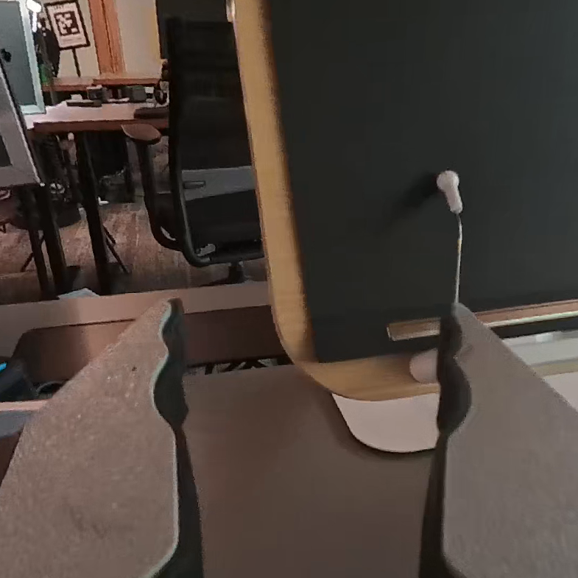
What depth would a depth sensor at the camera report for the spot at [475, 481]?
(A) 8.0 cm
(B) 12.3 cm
(A) 8.0 cm
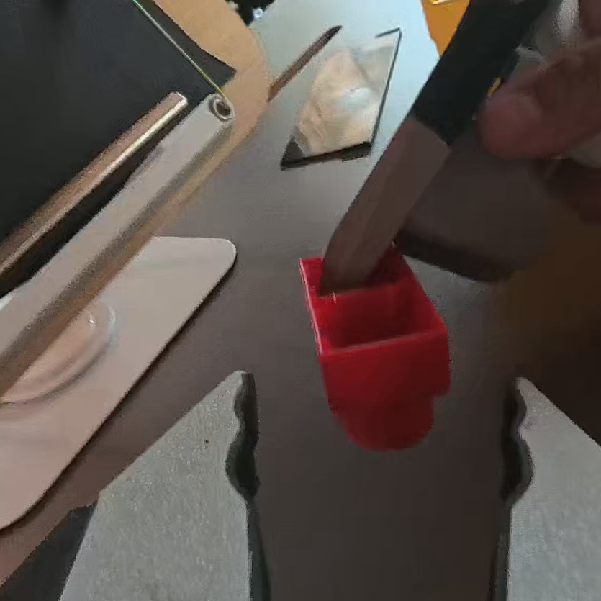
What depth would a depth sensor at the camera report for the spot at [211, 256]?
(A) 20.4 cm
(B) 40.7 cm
(B) 40.7 cm
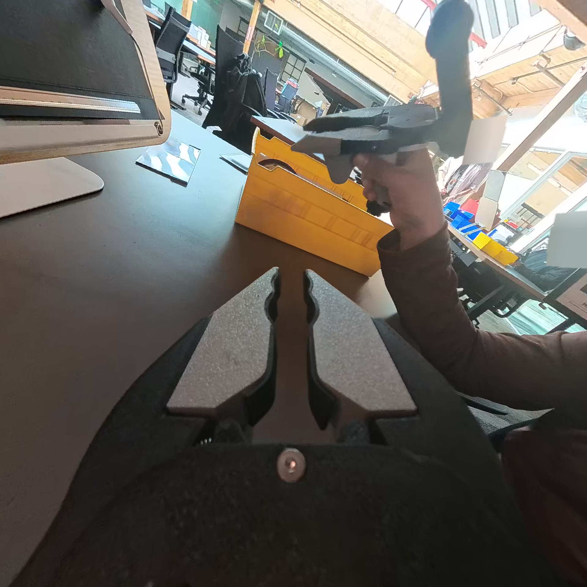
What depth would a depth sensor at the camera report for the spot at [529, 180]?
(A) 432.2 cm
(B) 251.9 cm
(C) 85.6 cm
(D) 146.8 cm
(A) 432.2 cm
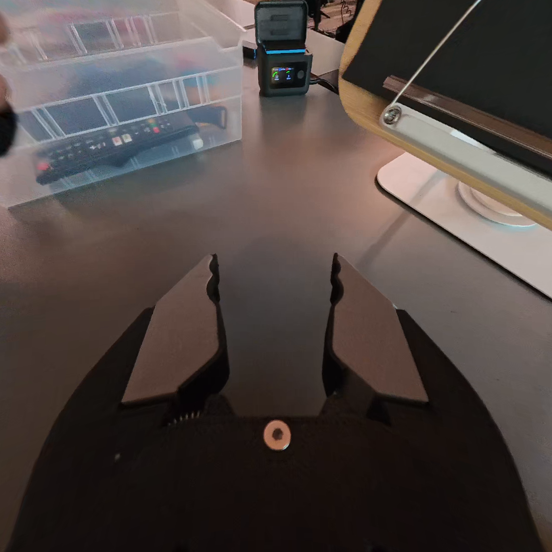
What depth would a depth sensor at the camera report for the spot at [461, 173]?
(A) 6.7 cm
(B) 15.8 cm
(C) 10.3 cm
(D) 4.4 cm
(B) 15.8 cm
